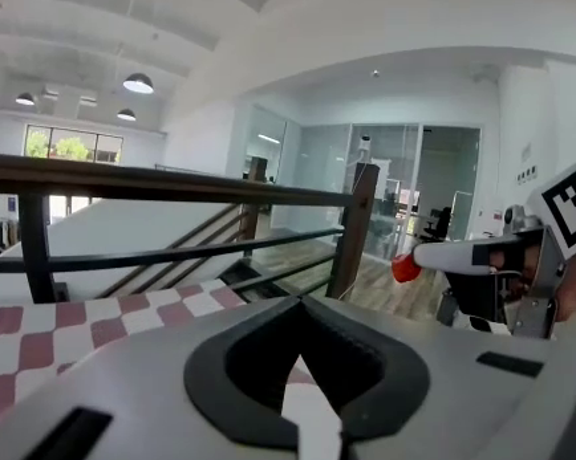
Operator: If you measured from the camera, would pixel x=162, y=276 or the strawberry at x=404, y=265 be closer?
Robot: the strawberry at x=404, y=265
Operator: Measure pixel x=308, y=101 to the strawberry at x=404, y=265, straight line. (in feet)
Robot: 14.5 feet
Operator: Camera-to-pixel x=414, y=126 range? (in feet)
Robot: 8.1 feet
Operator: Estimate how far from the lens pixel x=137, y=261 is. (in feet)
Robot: 1.7 feet
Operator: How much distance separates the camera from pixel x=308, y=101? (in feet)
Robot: 12.0 feet
